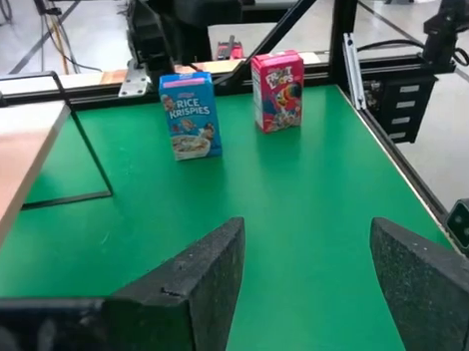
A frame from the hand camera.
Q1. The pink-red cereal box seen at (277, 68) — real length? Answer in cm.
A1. 12 centimetres

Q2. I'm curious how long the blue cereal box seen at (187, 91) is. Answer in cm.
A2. 12 centimetres

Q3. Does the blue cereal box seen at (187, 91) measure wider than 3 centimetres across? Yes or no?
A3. yes

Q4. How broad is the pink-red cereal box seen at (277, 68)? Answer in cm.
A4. 8 centimetres

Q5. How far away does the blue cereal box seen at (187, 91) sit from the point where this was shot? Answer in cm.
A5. 43 centimetres

